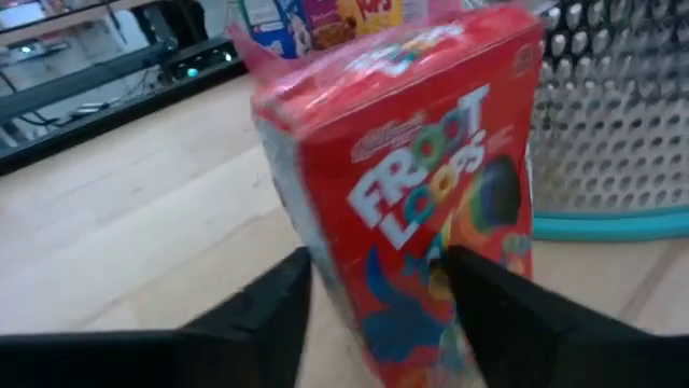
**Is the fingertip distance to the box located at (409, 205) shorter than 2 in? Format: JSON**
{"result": true}

